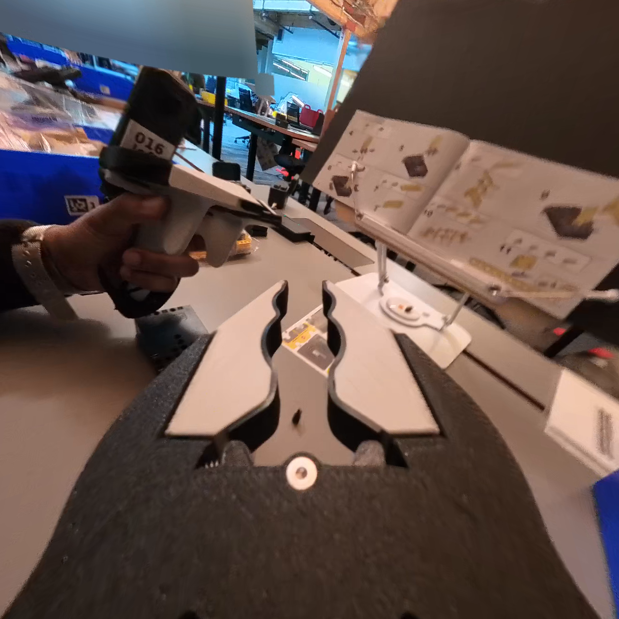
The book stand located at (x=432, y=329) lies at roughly 447mm from the camera.
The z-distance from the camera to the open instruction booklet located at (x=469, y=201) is 306mm.
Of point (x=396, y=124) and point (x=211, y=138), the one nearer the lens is point (x=396, y=124).
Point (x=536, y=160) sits 274mm from the camera.
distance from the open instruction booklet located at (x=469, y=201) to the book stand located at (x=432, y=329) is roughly 217mm
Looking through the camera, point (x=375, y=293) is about 495mm away.
